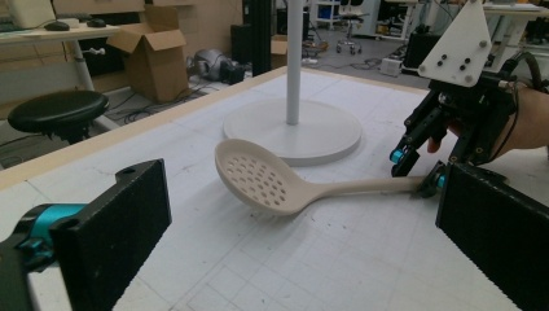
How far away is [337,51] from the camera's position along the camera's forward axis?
3.676 meters

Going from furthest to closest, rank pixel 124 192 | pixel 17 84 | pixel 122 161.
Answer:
pixel 17 84, pixel 122 161, pixel 124 192

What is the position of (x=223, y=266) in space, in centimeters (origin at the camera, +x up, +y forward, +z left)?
(-9.0, 22.8, 4.2)

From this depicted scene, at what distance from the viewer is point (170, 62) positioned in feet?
6.809

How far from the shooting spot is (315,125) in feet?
1.406

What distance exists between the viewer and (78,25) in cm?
137.6

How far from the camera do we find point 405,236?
258 mm

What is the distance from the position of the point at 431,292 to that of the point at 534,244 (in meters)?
0.184

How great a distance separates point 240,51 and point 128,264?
3103mm

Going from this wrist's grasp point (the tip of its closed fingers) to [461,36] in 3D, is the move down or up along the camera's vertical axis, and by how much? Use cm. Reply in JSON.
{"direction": "up", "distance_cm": 11.5}

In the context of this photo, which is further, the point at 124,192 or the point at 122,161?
the point at 122,161

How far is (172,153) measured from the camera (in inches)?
14.77

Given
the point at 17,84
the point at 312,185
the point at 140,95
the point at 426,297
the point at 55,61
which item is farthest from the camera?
the point at 140,95

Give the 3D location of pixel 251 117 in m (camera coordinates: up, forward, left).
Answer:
(0.061, 0.448, 0.036)

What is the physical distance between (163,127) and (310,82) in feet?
1.170

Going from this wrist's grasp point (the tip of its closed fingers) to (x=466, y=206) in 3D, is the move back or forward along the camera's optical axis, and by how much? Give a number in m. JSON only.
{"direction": "back", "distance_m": 0.037}

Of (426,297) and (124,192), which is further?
(426,297)

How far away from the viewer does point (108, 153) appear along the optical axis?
1.221 ft

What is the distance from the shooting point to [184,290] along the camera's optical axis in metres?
0.208

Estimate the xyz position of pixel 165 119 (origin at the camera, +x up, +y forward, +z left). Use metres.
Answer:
(0.059, 0.465, 0.182)

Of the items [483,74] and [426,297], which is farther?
[483,74]

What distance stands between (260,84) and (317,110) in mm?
204

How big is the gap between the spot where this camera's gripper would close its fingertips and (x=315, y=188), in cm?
19.9

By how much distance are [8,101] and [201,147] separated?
193.4cm

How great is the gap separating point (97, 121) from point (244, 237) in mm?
1818

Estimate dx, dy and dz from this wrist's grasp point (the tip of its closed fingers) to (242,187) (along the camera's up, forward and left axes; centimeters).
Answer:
(-2.1, 13.7, 3.8)

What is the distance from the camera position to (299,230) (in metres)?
0.263
